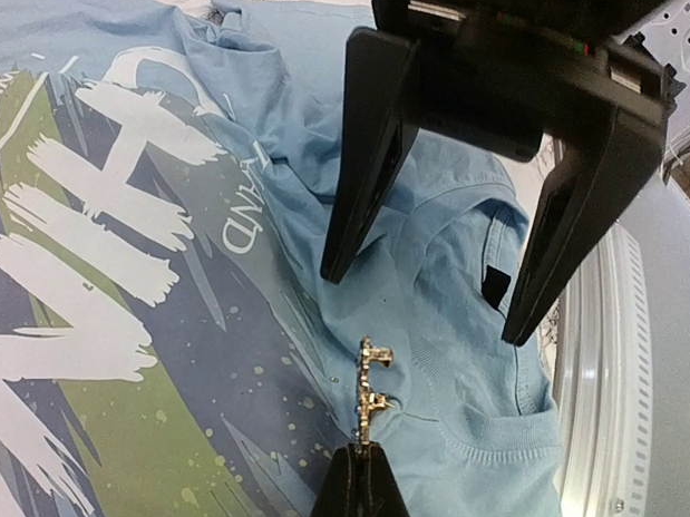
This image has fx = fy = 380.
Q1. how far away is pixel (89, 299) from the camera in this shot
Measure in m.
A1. Roughly 0.127 m.

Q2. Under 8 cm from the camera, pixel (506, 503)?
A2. no

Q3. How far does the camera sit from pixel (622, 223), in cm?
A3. Depth: 32.3 cm.

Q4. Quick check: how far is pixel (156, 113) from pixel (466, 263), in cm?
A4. About 18.7 cm, straight-line.

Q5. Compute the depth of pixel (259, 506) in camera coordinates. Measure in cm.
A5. Roughly 11.2 cm.

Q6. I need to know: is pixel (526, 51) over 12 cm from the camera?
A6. no

